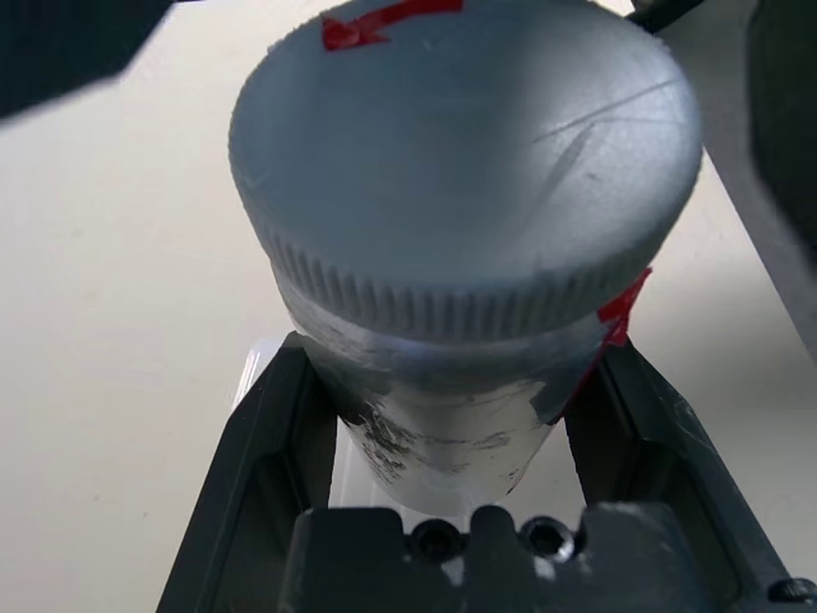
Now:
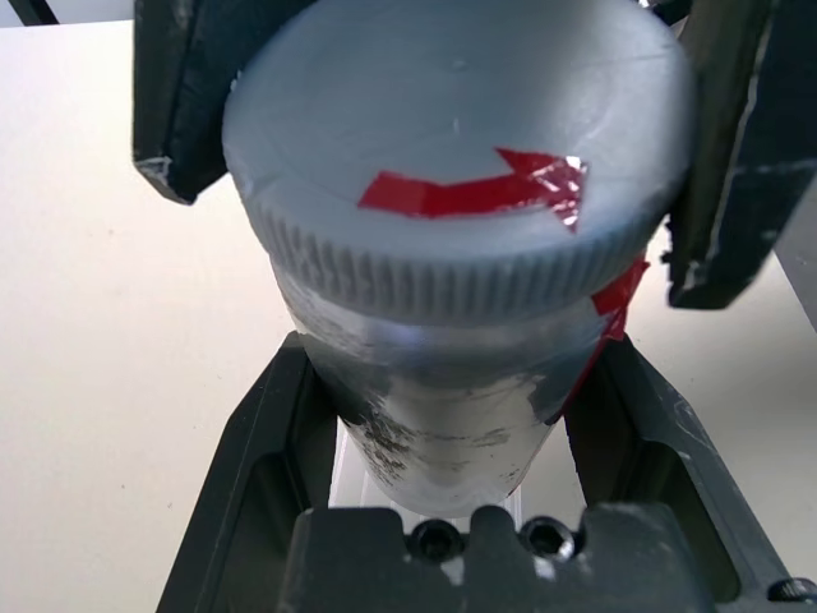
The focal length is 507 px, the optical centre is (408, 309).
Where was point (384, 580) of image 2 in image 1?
on the gripper
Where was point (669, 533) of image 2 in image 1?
on the gripper
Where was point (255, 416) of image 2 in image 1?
on the gripper
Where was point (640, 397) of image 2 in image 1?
on the gripper
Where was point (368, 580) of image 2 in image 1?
on the gripper
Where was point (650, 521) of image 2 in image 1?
on the gripper
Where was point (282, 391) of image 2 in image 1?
on the gripper
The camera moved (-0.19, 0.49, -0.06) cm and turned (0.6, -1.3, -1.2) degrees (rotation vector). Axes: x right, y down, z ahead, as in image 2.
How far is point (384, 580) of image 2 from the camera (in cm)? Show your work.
In image 1: it moves with the camera, so can't triangulate
Depth by eye ≈ 5.5 cm
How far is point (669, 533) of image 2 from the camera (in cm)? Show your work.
In image 1: it moves with the camera, so can't triangulate
Depth by eye ≈ 5.9 cm
